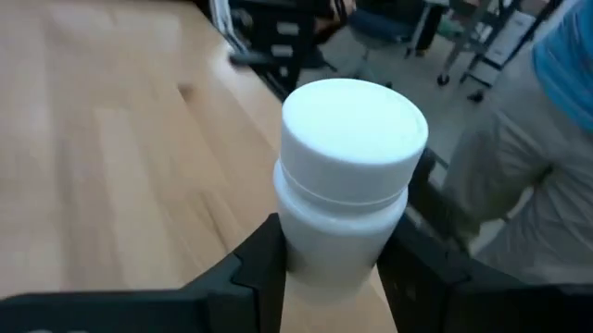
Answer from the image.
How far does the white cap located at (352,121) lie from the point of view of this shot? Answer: 6.8 centimeters or so.
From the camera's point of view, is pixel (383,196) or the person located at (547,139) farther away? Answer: The person located at (547,139) is further.
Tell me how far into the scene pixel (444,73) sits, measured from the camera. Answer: Approximately 271.3 centimeters.
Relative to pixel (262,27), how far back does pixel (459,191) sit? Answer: Pixel (459,191) is farther by 11.1 centimeters.
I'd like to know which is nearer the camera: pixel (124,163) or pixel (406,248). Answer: Pixel (406,248) is closer to the camera.
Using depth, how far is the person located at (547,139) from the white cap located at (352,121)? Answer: Somewhere around 57.9 centimeters.
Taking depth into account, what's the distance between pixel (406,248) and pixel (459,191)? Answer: Close to 67.4 centimeters.
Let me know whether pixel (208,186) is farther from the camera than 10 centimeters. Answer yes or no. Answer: yes
